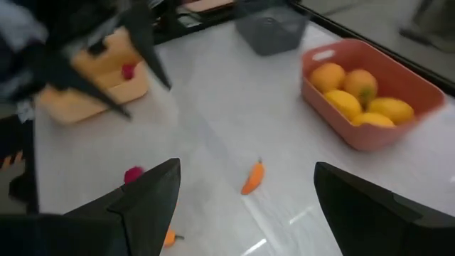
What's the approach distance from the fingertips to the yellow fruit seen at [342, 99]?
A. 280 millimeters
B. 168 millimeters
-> A. 280 millimeters
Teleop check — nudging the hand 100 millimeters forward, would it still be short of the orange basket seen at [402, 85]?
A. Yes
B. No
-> A. Yes
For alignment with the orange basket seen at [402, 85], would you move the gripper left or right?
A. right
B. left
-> A. right
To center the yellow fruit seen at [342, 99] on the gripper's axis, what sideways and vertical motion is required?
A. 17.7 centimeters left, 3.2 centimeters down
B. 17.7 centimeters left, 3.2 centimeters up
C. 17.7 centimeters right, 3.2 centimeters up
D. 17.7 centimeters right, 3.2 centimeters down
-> D. 17.7 centimeters right, 3.2 centimeters down
